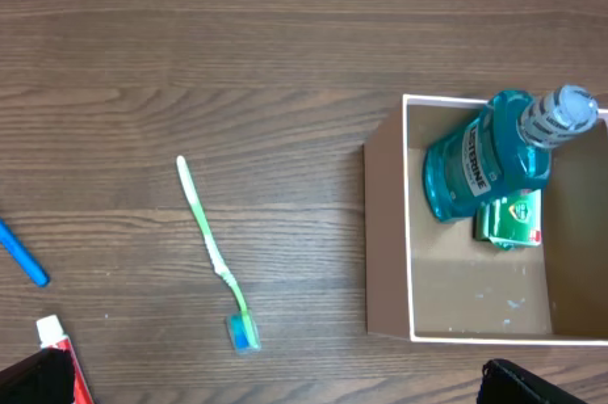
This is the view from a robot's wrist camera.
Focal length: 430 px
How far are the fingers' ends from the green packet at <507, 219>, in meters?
0.370 meters
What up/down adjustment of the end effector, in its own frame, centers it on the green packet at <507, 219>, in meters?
0.098 meters down
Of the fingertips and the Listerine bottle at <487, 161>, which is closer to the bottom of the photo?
the fingertips
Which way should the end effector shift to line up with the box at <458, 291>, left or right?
right
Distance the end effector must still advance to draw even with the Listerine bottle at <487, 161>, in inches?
9.1 inches
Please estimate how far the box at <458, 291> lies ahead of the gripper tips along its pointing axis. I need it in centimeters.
26.4 centimeters
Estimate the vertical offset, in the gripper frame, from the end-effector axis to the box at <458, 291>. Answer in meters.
0.165 meters down
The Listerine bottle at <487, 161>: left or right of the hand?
right
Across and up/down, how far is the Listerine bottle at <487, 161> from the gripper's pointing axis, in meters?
0.157 meters to the right, then 0.025 meters down
